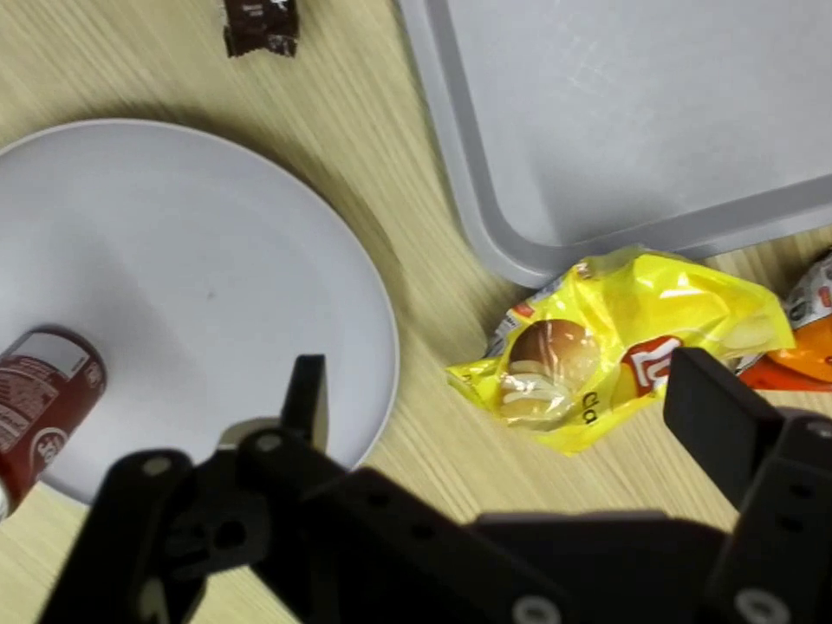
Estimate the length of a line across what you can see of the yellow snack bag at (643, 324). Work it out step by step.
Actual span ≈ 13.7 cm
Opposite edges: (479, 406), (738, 278)
Span in pixels = √((738 - 479)² + (406 - 278)²) = 289 px
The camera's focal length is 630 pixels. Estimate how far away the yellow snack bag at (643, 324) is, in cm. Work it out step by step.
Depth = focal length · actual span / span in pixels = 630 · 13.7 / 289 = 29.9 cm
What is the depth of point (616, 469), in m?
0.410
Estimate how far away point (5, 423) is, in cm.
29.5
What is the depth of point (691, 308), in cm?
27.6
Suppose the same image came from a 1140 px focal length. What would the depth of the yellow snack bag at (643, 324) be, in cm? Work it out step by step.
Depth = focal length · actual span / span in pixels = 1140 · 13.7 / 289 = 54.0 cm
